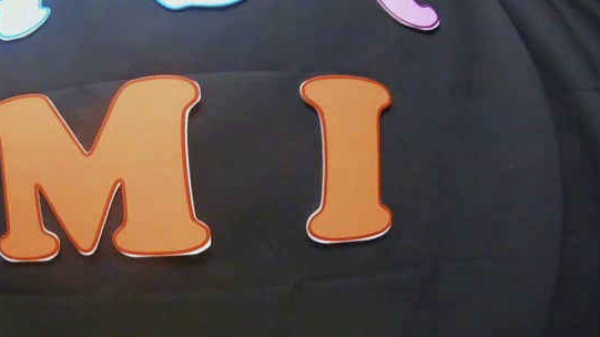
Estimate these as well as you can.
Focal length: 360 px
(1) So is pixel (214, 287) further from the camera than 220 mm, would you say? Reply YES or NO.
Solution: YES
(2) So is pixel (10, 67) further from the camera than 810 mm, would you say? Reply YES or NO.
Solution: NO
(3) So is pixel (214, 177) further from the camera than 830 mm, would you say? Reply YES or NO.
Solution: NO
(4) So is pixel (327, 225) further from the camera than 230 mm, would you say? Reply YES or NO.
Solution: YES
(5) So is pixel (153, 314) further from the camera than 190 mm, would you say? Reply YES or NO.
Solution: YES
